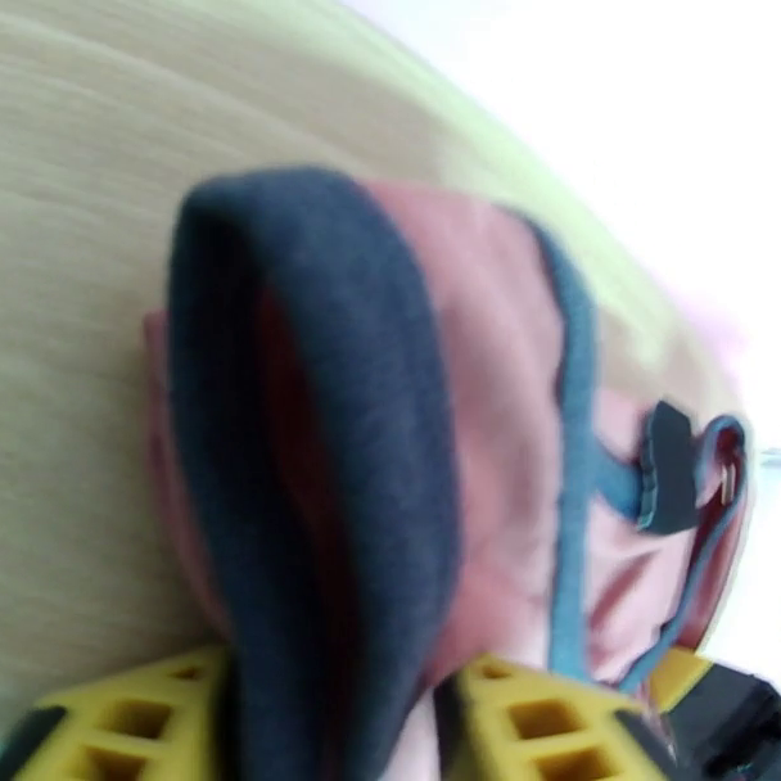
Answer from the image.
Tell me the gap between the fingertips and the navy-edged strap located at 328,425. 5.9 centimeters
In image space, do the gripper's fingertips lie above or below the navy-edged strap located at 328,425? below
